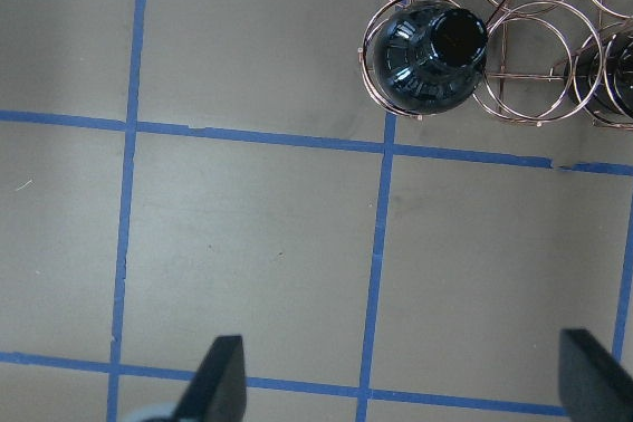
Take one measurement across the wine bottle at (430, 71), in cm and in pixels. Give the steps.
Physical size ≈ 7.0 cm
Opposite edges: (430, 0), (430, 113)
Apparent size = 113 - 0 = 113 px
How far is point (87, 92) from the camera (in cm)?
48.9
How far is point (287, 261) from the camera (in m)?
0.495
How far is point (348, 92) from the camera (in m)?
0.485
